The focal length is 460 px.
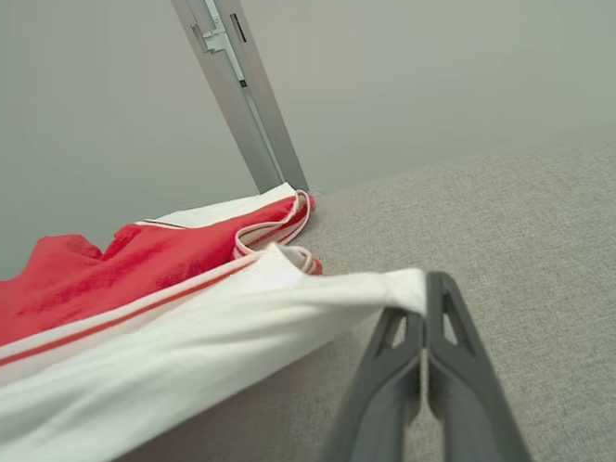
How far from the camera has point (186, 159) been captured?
723mm

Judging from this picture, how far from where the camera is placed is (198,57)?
2.153 ft

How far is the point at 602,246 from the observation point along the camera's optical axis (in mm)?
239

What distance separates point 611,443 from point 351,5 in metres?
0.601

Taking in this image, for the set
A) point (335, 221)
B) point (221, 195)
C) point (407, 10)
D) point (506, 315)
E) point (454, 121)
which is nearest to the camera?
point (506, 315)

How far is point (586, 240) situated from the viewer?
0.246 m

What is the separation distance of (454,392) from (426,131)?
664mm

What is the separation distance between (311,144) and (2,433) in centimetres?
62.7

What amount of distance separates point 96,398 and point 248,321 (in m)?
0.038

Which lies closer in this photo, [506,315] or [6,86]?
[506,315]

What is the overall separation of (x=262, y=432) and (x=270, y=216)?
0.189 m

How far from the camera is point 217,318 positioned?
107mm

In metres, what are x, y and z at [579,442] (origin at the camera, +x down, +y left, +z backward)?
(0.081, -0.103, -0.155)

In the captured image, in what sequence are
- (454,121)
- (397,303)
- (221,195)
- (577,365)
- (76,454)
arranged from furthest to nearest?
(221,195)
(454,121)
(577,365)
(76,454)
(397,303)

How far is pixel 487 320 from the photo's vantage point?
218 mm

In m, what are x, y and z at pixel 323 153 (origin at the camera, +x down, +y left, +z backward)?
(-0.118, -0.025, -0.720)

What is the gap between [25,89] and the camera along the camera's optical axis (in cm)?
68.4

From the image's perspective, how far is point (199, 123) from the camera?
0.699 metres

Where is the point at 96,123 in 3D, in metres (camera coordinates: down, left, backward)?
(-0.146, 0.282, -0.703)

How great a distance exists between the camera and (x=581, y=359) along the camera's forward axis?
182mm

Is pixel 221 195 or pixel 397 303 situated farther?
pixel 221 195

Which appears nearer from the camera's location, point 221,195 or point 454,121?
point 454,121

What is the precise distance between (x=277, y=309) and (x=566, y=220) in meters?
0.240
